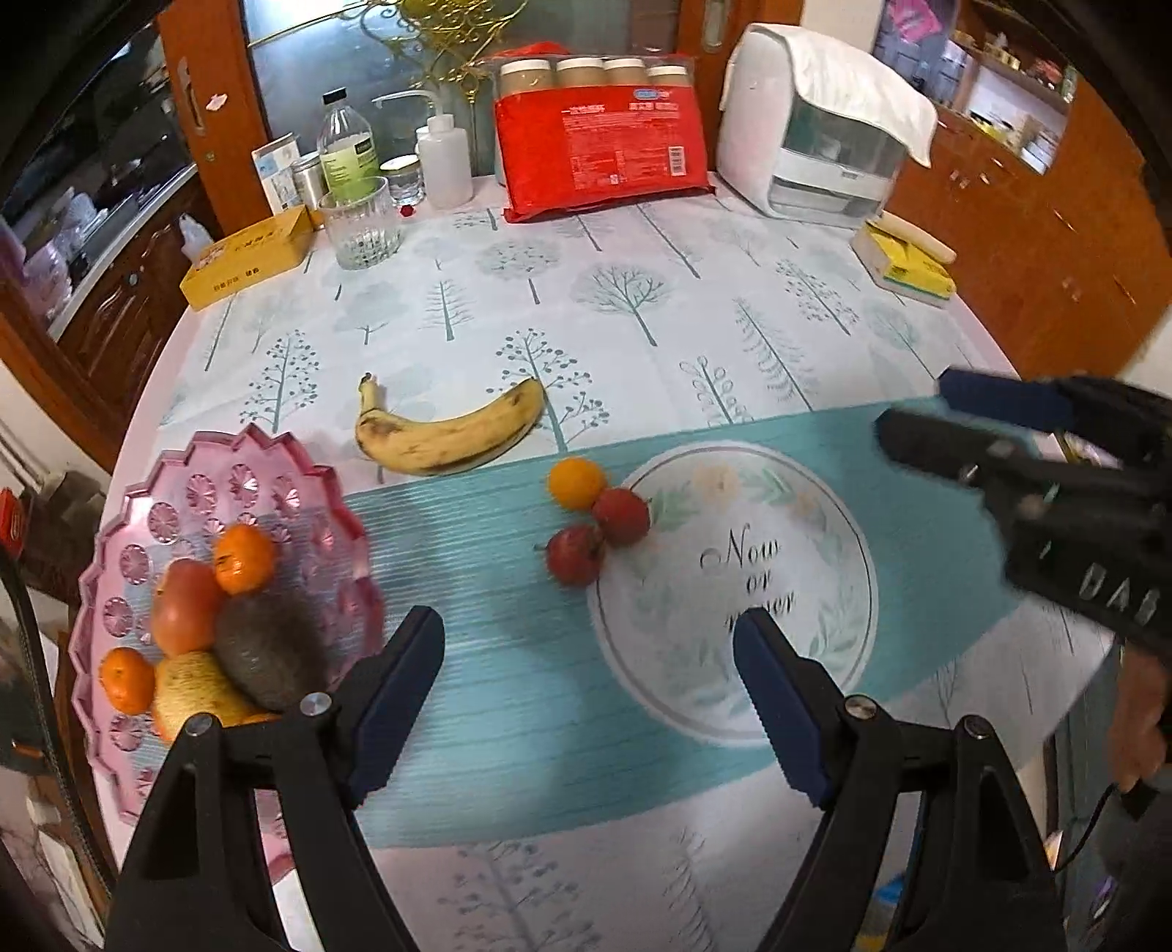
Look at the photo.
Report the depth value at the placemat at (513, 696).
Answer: 231 millimetres
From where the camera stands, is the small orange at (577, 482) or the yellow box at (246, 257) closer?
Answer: the small orange
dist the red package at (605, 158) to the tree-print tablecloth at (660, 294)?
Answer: 203 millimetres
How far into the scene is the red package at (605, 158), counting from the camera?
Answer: 413 millimetres
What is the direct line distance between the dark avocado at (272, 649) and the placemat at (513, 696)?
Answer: 136 millimetres
